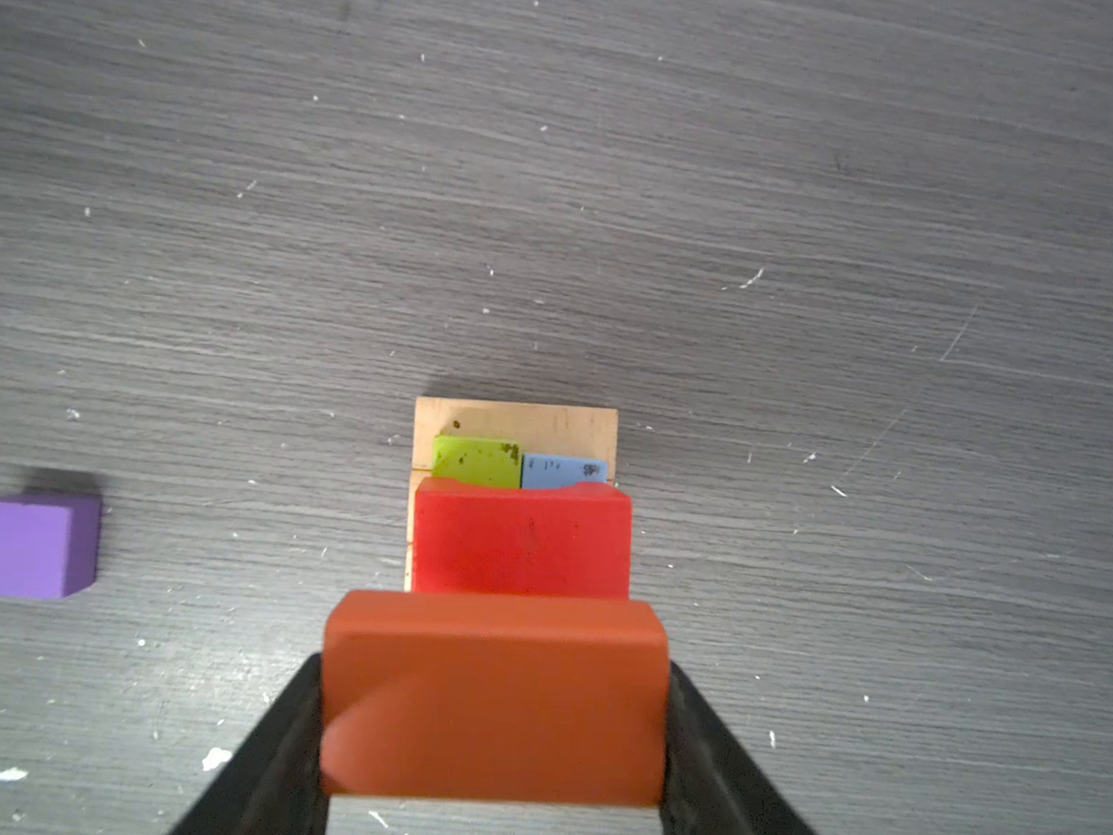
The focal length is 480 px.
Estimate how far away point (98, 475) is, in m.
0.18
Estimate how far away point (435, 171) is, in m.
0.19
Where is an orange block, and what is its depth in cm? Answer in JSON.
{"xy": [494, 698], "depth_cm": 8.2}
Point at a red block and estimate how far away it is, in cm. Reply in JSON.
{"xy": [521, 546], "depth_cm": 12.7}
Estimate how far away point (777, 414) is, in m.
0.19
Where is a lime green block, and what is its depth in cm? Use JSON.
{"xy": [476, 462], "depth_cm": 15.8}
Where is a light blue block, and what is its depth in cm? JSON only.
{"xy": [565, 471], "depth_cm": 16.0}
